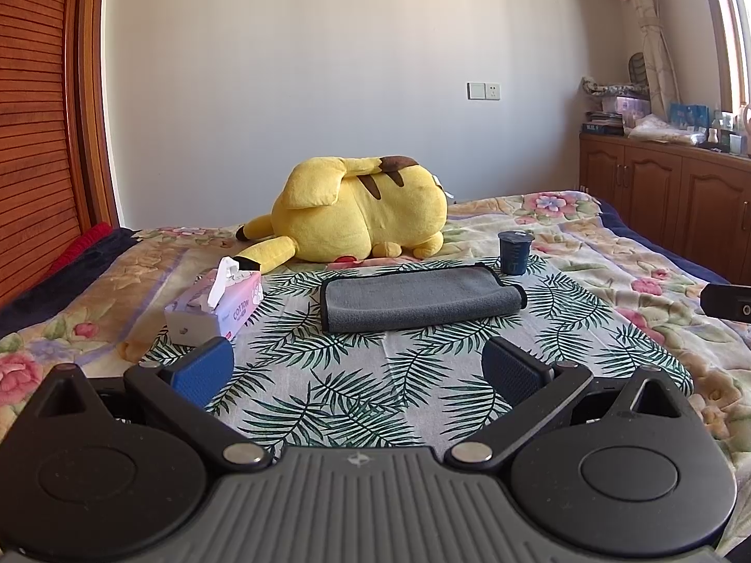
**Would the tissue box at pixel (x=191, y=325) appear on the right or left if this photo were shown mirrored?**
right

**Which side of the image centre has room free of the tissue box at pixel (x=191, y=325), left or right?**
right

